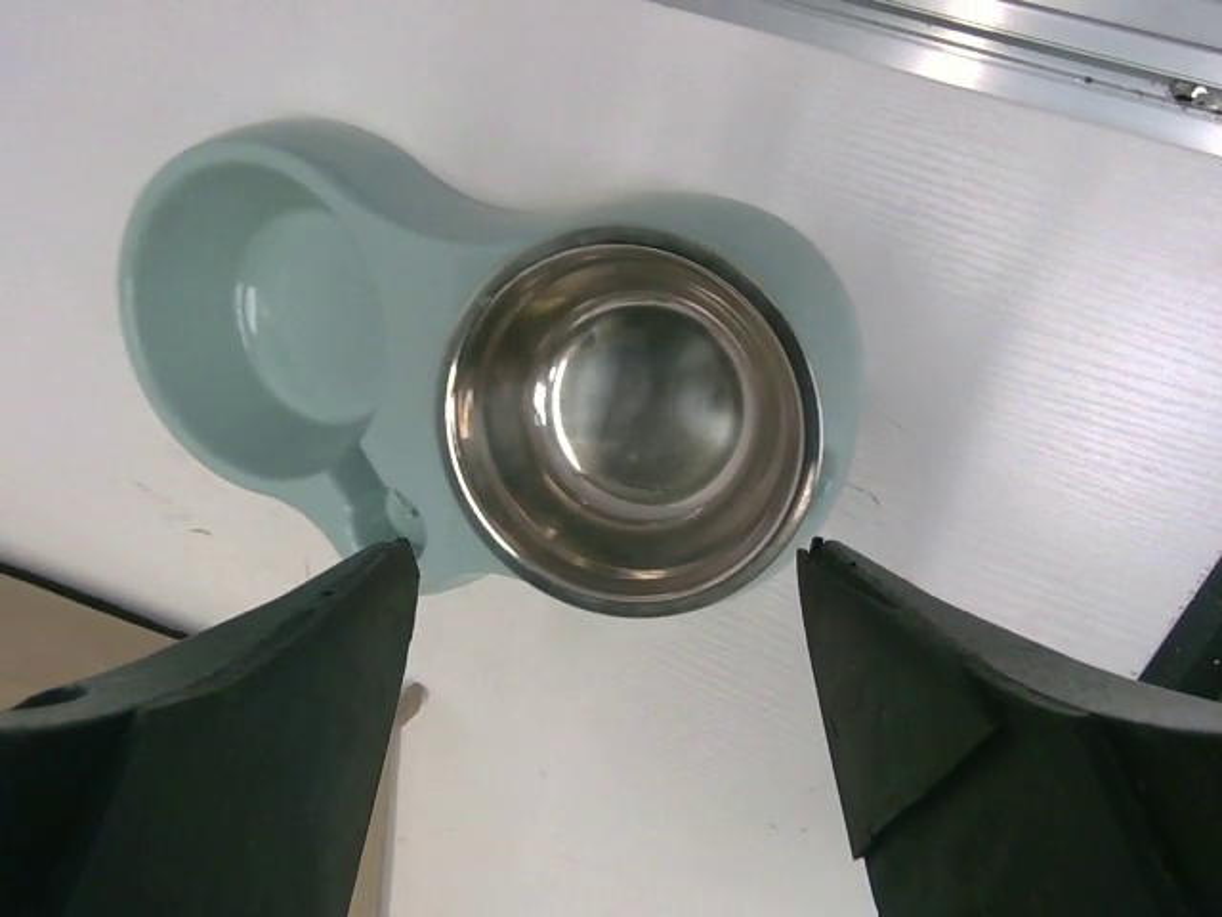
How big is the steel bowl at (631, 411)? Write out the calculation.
Physical size ≈ 12.8 cm
Edges: (445, 434), (818, 425)
Size in pixels = √((818 − 445)² + (434 − 425)²) = 373 px
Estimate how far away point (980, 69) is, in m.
0.235
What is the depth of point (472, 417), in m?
0.268
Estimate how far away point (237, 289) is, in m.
0.327
